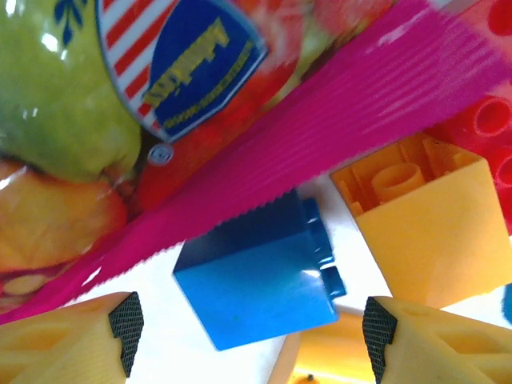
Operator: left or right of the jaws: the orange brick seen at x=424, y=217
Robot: Right.
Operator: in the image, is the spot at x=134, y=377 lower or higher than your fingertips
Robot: Lower.
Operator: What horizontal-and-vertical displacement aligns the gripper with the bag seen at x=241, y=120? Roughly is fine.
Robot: Left: 0.00 m; up: 0.06 m.
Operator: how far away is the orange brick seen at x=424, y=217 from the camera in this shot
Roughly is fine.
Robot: 0.08 m.
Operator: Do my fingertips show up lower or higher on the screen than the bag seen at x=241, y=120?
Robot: Lower.
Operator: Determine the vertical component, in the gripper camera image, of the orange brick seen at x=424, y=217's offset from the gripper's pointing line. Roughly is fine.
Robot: Up: 0.03 m.
